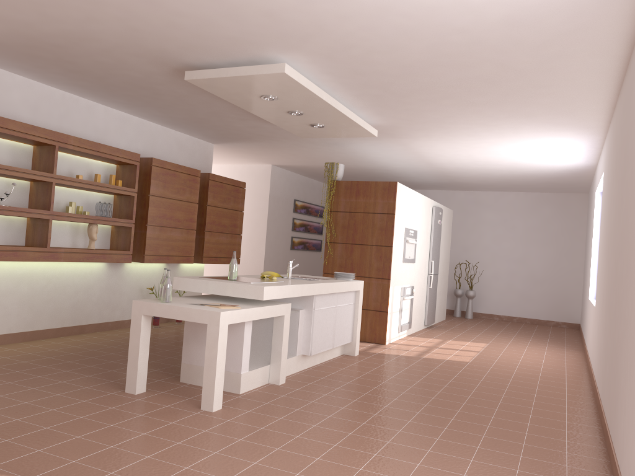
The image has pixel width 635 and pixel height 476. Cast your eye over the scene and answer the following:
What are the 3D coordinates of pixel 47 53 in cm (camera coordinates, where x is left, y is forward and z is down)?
(216, 439, -147)

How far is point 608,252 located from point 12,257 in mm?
4971

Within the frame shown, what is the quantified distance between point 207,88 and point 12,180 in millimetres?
2044

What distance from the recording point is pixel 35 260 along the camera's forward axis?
4.93m

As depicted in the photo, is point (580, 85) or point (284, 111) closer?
point (580, 85)

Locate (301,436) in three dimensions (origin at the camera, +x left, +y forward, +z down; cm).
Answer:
(9, 321, 116)

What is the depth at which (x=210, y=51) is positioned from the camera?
4.06m

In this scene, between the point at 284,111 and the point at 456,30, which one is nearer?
the point at 456,30

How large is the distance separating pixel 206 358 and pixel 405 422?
1.38m

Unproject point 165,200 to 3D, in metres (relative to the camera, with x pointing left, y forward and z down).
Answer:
(1.79, 6.46, -0.44)

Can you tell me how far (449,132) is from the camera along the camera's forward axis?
6.11 metres

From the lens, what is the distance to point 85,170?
575cm

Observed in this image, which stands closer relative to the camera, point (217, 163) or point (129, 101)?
point (129, 101)

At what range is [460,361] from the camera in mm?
5955

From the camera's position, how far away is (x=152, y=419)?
3.31 meters

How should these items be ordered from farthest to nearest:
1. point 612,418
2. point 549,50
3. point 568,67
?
point 568,67
point 549,50
point 612,418

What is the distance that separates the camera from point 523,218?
10550mm

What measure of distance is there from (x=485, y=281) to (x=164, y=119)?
7021mm

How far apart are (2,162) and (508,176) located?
7.06m

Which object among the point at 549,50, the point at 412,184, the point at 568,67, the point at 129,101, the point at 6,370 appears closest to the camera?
the point at 549,50

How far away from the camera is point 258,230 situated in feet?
31.1

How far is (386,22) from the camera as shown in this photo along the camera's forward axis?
3326mm

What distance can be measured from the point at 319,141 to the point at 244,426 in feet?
14.8
